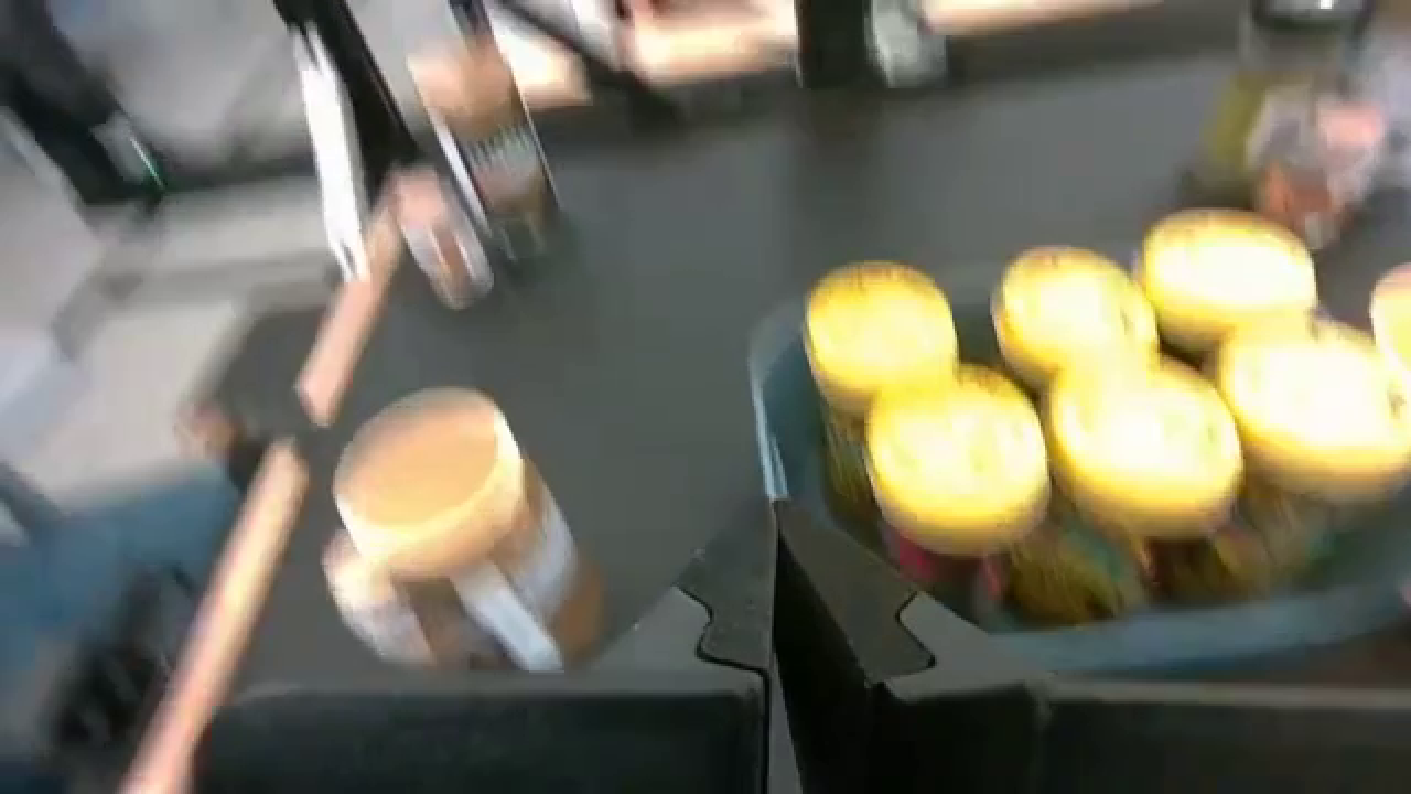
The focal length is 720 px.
For it to be horizontally centred in the picture, the lid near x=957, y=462 would have to travel to the left.
The vertical direction in the picture that takes the yellow-lidded spice jar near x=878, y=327 to the lid is down.
